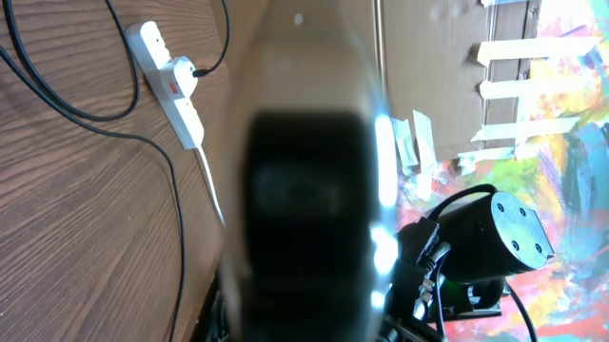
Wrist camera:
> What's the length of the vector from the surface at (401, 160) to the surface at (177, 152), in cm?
~75.0 cm
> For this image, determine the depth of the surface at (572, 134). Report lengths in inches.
~39.8 in
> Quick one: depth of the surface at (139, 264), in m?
~0.375 m
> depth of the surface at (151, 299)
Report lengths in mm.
~388 mm
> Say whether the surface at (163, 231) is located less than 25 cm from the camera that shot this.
No
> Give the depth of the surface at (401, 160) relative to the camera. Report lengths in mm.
~1039 mm
